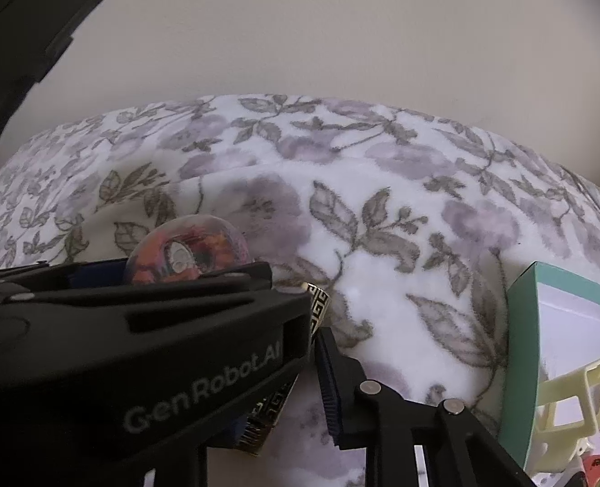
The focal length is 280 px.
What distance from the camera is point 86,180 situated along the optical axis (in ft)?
0.756

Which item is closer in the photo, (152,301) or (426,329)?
(152,301)

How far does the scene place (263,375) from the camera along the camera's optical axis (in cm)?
6.2

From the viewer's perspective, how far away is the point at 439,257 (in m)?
0.154

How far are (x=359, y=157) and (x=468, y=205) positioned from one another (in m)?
0.093

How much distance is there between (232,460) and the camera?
9.5 centimetres

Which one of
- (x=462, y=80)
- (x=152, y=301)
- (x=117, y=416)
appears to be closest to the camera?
(x=117, y=416)

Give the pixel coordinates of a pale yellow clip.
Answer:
(568,404)

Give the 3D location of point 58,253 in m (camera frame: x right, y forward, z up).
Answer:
(-0.206, 0.173, -0.004)

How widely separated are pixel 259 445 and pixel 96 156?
342mm

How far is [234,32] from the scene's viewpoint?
255mm

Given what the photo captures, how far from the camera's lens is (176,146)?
244 millimetres

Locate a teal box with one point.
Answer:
[523,350]

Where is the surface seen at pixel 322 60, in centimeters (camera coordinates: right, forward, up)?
(2.8, 26.5, 20.5)

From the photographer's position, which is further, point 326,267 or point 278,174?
point 278,174

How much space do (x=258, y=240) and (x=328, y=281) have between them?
1.94 inches

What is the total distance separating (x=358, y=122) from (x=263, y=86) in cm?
13.7

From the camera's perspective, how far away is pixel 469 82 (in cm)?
23.0

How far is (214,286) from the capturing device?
0.070 meters
